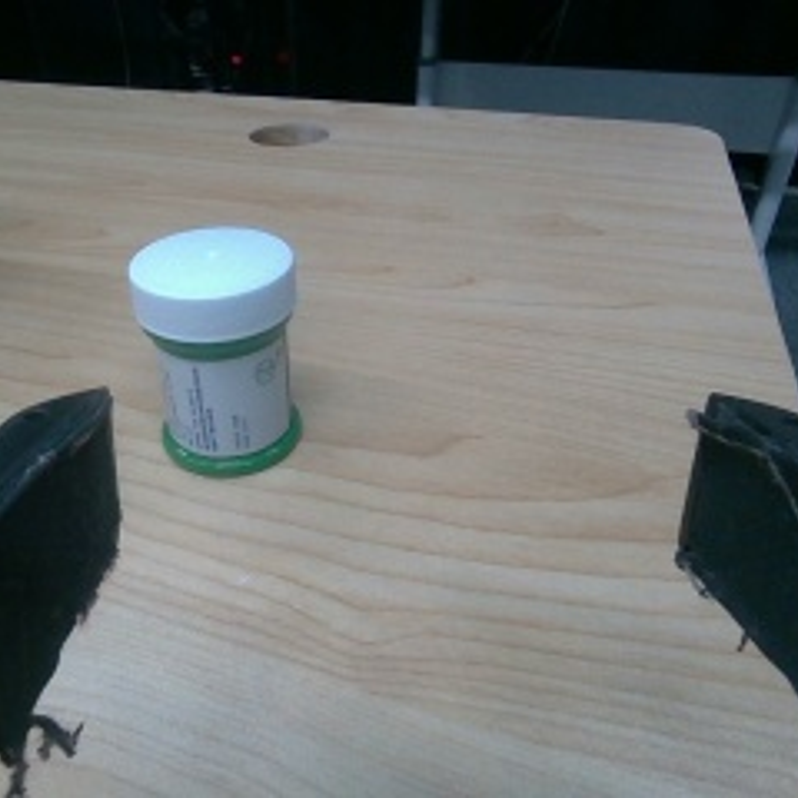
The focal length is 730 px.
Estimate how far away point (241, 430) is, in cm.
18.6
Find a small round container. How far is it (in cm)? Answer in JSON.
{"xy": [214, 274], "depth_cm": 17.0}
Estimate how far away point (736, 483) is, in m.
0.086
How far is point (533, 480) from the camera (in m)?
0.188
